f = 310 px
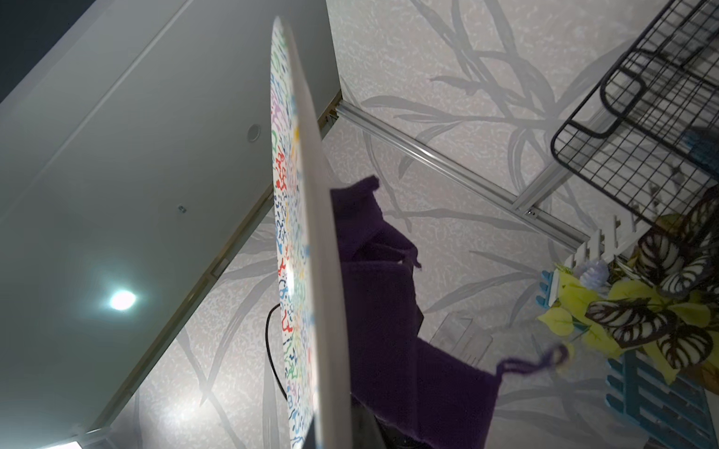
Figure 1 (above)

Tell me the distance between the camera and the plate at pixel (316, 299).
Roughly 6.4 centimeters.

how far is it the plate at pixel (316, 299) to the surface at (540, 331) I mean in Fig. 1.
Roughly 81.2 centimeters.

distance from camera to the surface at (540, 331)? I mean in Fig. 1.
Roughly 72.6 centimeters.

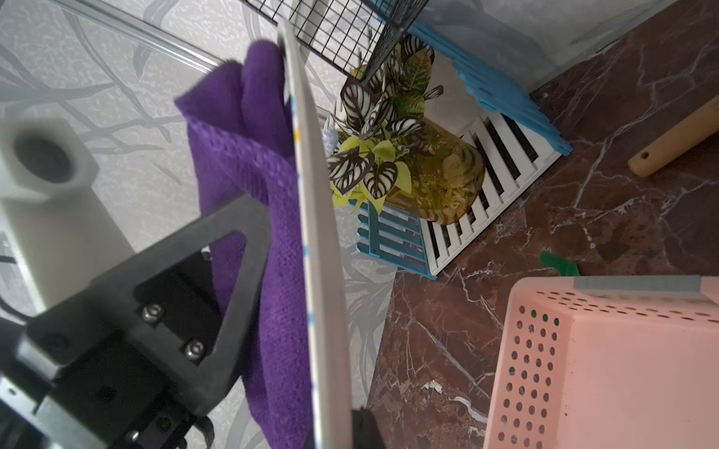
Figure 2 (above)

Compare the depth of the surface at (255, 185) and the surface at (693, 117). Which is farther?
The surface at (693, 117).

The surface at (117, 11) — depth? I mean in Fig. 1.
Roughly 124.1 centimeters.

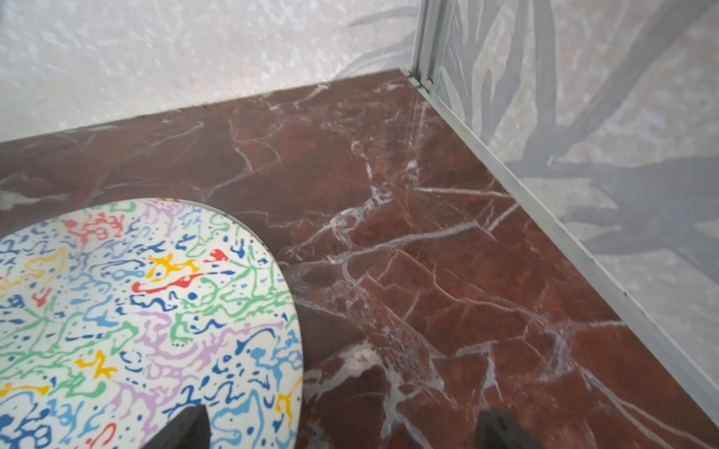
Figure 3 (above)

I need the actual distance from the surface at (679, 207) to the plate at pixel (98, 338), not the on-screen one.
Roughly 38.6 centimeters.

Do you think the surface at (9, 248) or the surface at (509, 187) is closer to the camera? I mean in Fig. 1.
The surface at (509, 187).

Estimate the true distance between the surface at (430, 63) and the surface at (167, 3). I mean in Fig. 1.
Roughly 137.3 centimeters.

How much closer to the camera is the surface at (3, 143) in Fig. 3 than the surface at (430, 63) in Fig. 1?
31.5 centimeters.

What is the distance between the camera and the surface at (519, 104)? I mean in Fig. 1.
Roughly 59.0 centimeters.

